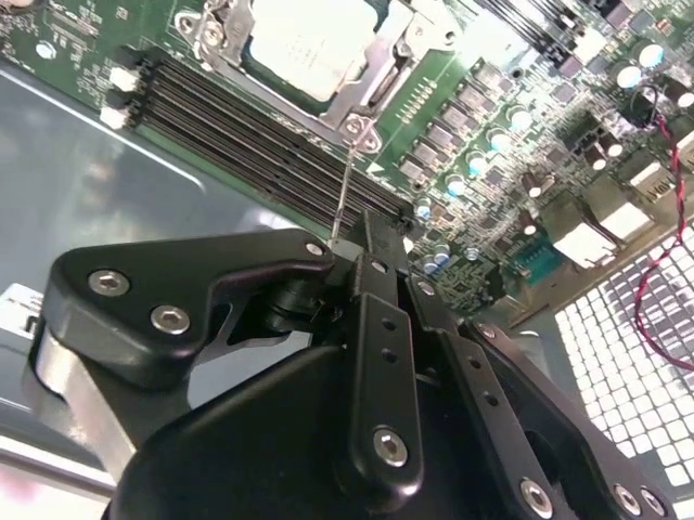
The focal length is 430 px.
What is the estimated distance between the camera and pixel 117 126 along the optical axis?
0.197 m

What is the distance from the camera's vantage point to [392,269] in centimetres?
12.7

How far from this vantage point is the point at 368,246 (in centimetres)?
13.4

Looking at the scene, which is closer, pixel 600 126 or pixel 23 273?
pixel 23 273

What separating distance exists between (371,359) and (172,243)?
47mm

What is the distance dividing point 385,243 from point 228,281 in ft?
0.213

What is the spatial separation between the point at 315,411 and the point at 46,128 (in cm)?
19.5

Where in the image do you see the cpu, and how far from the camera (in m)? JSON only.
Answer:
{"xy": [304, 43], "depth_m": 0.174}

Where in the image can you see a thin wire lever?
(345, 185)

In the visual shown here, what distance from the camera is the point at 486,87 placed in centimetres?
18.0

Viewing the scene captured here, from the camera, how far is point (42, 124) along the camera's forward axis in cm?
19.2

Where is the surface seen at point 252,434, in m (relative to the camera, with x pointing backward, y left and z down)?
(-0.064, 0.014, 0.027)

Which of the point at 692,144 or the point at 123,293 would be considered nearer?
the point at 123,293

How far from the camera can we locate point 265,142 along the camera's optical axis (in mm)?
211

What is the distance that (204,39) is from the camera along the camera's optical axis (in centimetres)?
18.1

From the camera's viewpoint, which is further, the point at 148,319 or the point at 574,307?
the point at 574,307

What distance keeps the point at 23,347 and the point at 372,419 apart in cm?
12.4

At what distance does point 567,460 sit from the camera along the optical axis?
90mm

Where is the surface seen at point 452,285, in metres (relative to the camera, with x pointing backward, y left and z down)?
(-0.260, -0.065, 0.017)
